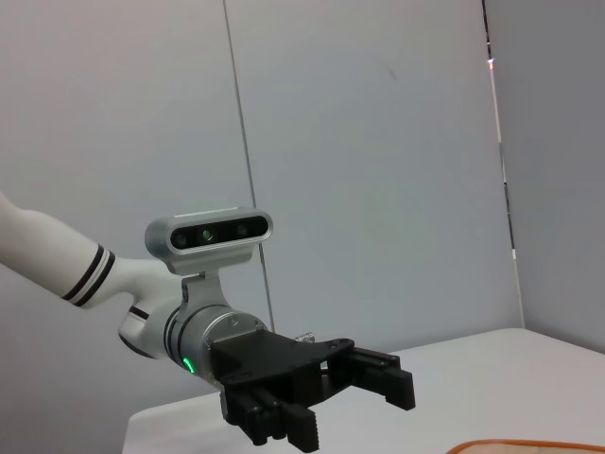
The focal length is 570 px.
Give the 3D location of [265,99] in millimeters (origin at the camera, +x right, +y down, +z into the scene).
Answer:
(-68, -201, 896)

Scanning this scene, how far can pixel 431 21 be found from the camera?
924 mm

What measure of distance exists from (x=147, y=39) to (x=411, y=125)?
1.413 feet

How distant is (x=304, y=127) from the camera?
0.91 metres

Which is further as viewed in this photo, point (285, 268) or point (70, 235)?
point (285, 268)

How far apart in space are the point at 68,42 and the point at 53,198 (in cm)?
22.9

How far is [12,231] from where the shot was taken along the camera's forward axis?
1.814 ft

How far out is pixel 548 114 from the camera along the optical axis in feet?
2.71

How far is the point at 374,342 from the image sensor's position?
3.142ft

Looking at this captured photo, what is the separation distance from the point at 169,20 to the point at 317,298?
486mm

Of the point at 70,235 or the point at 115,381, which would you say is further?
the point at 115,381

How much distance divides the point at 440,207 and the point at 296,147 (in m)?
0.26

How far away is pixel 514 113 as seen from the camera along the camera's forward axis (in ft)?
2.98

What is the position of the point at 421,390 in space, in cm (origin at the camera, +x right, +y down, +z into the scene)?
(15.3, 22.1, 78.4)

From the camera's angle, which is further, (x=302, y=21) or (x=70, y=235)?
(x=302, y=21)

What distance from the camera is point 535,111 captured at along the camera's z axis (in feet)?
2.82

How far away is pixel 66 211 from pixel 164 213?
0.14 m

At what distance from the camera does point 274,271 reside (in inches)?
36.23

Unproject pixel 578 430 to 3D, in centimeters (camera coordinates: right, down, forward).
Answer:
(28.5, 21.5, 61.2)

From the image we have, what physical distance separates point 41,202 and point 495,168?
72.0 cm

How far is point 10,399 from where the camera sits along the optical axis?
84.8 cm
